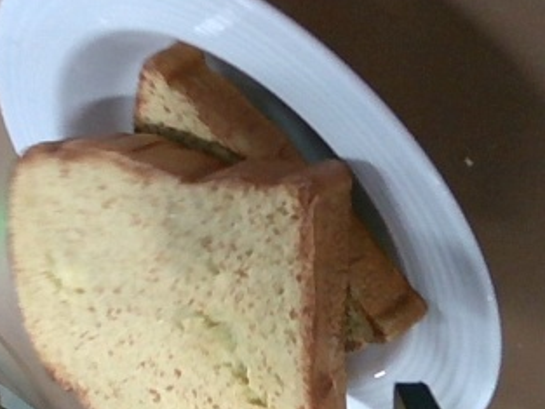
[INFO] lens-to-point 329,7 distance: 19 cm
[INFO] distance between point 277,335 and point 366,202: 5 cm
[INFO] point 277,335 vs point 84,357 closest: point 277,335
[INFO] point 275,21 → point 84,357 length: 15 cm
[INFO] viewer distance to point 310,119: 18 cm
